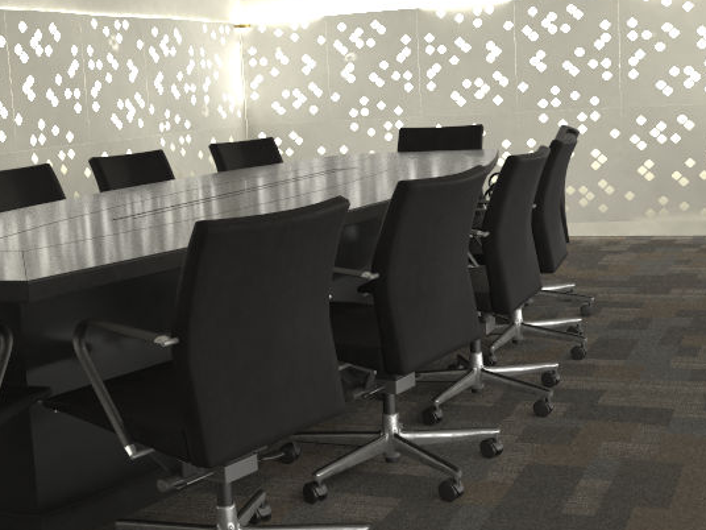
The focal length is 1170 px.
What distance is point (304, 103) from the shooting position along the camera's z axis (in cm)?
738

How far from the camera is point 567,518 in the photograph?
2597 mm

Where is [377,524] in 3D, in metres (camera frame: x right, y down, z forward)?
(0.05, 0.58, 2.62)

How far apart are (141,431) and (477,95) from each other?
5.26 m

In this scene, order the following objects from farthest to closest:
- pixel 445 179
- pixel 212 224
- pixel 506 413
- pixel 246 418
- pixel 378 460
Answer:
pixel 506 413
pixel 378 460
pixel 445 179
pixel 246 418
pixel 212 224

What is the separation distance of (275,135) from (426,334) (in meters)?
4.87

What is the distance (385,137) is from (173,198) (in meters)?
3.89

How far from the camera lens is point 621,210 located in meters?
6.78

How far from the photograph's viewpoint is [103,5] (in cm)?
613

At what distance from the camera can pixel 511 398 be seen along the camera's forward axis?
3.57 metres

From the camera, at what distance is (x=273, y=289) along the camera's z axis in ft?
7.11

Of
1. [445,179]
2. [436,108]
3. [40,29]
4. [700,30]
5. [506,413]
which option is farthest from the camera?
[436,108]

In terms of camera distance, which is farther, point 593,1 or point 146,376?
point 593,1

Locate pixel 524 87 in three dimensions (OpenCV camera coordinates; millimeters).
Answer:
(1026, -1060, 7006)

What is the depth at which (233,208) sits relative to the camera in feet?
10.4

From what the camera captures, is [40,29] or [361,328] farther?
[40,29]

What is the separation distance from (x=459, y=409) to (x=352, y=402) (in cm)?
34

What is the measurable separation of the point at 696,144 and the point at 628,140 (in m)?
0.37

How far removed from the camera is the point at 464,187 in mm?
2769

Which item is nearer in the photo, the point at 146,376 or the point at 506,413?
the point at 146,376

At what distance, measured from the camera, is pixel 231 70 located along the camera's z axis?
7358mm

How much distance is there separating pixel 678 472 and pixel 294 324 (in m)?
1.15

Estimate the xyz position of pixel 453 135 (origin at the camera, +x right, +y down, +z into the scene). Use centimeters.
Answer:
(48, -61, 554)
